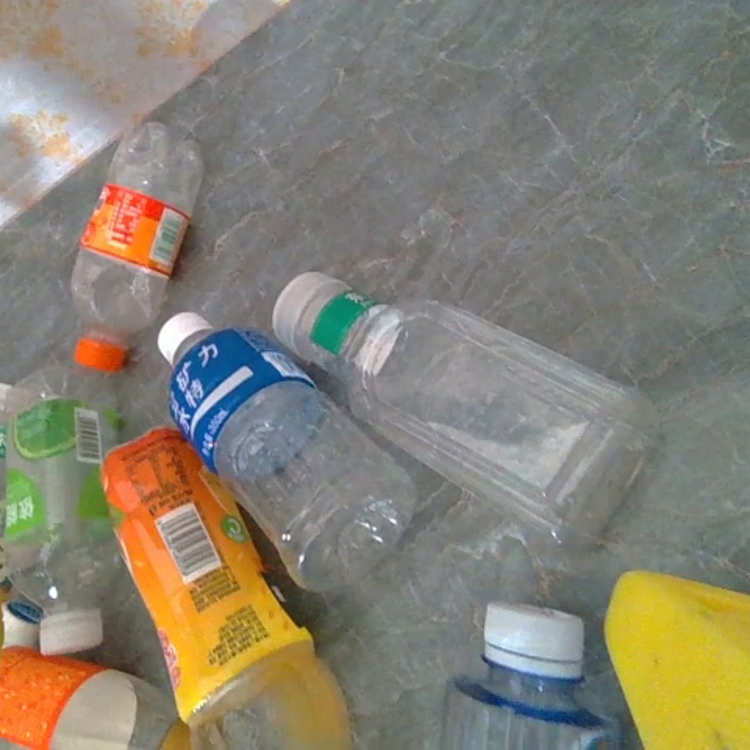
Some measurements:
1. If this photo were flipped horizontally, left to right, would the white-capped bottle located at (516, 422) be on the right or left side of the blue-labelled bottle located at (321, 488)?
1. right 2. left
2
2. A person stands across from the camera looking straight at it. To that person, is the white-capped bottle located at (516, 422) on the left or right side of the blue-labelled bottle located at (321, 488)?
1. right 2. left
2
